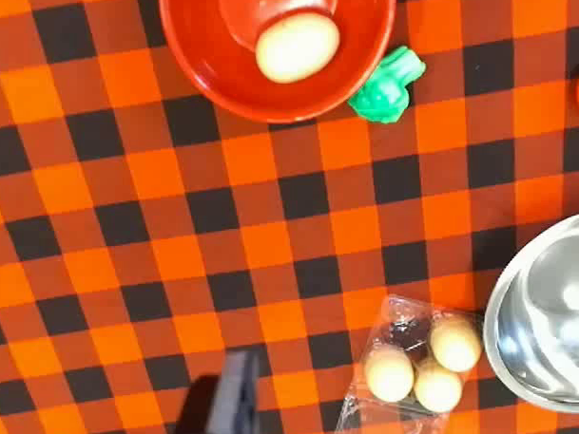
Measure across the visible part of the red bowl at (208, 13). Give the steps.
True span ≈ 15.8 cm
Opposite edges: (166, 40), (388, 40)
Span in pixels = 388 − 166 = 222 px
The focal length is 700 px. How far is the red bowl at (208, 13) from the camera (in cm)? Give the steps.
Distance = focal length × true span / span in pixels = 700 × 15.8 / 222 = 49.8 cm
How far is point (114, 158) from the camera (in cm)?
59.4
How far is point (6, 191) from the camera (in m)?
0.607
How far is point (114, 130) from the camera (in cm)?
58.3
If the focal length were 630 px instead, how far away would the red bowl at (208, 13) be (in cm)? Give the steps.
Distance = focal length × true span / span in pixels = 630 × 15.8 / 222 = 44.8 cm
